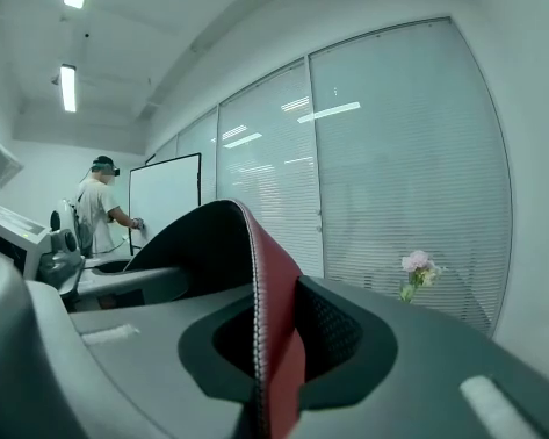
Q: Point to a flower.
A: (419, 270)
Q: need distance the spot at (318, 230) to the spot at (333, 108)
Measure in cm. Number only.
A: 79.4
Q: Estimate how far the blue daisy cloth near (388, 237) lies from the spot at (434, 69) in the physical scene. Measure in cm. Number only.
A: blue daisy cloth not found
